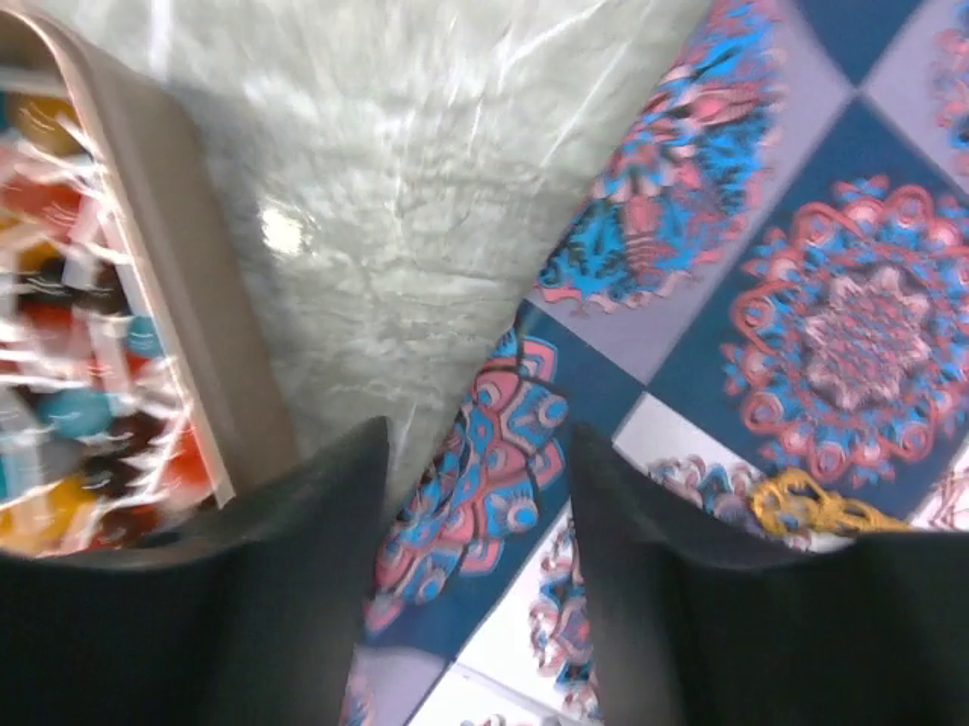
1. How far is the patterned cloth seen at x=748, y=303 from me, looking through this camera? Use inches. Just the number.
7.8
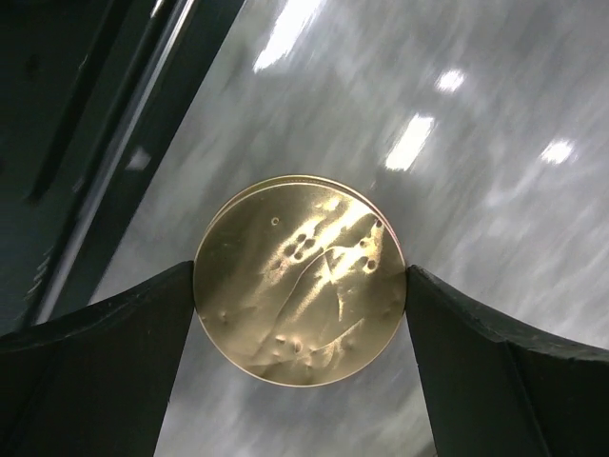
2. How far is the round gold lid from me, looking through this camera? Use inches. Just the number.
5.4
